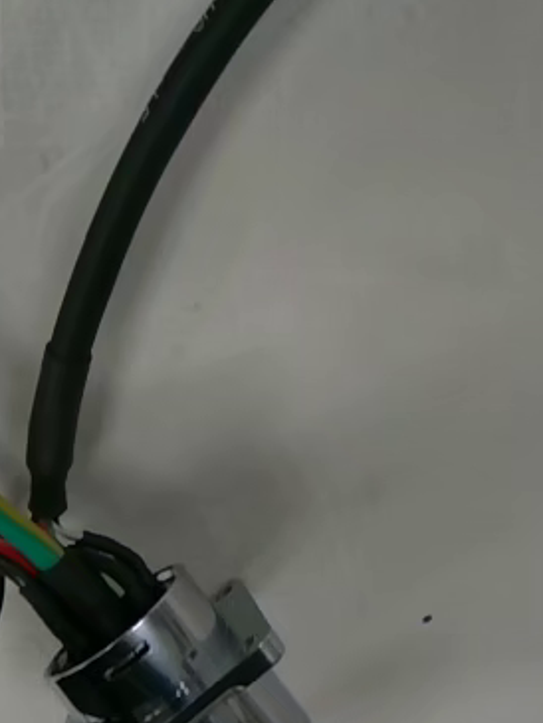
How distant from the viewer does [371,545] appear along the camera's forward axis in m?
0.119

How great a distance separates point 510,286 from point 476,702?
79 mm

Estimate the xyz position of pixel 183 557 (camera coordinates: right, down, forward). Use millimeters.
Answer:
(-13, 29, 115)

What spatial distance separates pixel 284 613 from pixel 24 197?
0.241 feet

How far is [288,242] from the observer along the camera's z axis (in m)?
0.097

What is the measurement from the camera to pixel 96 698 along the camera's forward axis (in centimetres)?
9.7

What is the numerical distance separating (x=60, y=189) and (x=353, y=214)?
0.113 ft

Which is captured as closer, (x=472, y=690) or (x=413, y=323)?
(x=413, y=323)

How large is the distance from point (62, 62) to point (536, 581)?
10.4 centimetres

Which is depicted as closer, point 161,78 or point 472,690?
point 161,78

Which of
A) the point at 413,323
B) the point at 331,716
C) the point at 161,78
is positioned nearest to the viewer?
the point at 161,78

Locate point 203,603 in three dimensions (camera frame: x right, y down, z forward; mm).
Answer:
(-9, 32, 103)

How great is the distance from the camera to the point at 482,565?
0.405 feet

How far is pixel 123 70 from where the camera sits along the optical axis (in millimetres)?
82

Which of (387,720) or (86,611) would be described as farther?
(387,720)

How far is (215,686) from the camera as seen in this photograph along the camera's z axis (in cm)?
9.7

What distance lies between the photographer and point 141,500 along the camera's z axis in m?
0.110

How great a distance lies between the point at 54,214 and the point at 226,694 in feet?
0.200

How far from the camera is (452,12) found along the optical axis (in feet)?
0.286

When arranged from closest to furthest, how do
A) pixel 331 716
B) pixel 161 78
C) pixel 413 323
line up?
pixel 161 78, pixel 413 323, pixel 331 716

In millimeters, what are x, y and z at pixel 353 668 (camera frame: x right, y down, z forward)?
(14, 51, 128)

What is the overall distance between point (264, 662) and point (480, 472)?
0.042m

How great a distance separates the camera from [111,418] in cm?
10.5
